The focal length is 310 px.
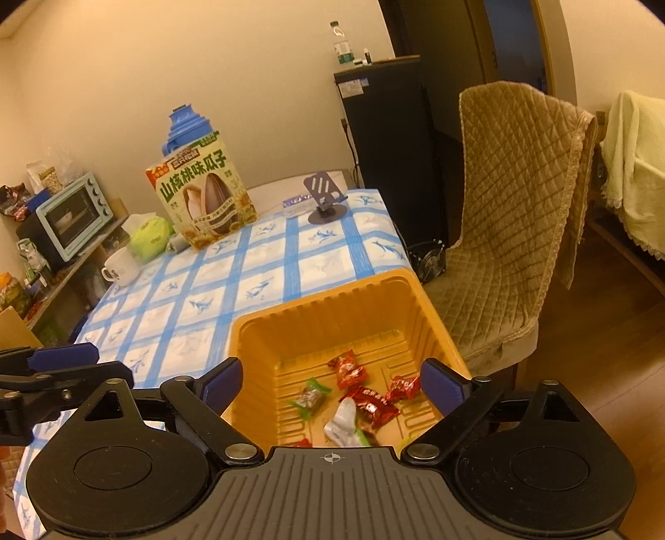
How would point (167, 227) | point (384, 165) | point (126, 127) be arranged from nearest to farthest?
point (167, 227) < point (384, 165) < point (126, 127)

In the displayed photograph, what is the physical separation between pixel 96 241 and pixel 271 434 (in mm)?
1411

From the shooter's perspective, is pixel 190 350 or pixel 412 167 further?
pixel 412 167

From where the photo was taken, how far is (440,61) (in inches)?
90.21

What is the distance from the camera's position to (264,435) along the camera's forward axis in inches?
10.99

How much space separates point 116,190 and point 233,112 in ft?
2.53

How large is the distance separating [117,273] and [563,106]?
1103 millimetres

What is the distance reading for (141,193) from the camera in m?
1.34

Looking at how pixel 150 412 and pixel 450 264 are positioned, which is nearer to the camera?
pixel 150 412

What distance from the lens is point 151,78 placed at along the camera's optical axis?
99.3 centimetres

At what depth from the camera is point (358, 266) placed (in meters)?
0.49

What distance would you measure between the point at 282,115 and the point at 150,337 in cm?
107.5

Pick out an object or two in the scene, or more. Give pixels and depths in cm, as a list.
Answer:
- white wrapper [343, 424]: 26.1 cm
- large sunflower seed bag [206, 193]: 67.1 cm
- quilted chair [520, 200]: 62.5 cm
- toaster oven [71, 216]: 108.4 cm

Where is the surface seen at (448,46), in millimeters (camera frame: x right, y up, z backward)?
(1066, 2193, -2048)

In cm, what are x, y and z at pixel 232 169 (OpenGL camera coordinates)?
(-23.3, 27.9, -67.4)

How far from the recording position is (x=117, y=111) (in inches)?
41.49

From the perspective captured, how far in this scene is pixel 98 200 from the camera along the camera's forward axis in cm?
123.9

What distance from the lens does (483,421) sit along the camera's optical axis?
0.226ft
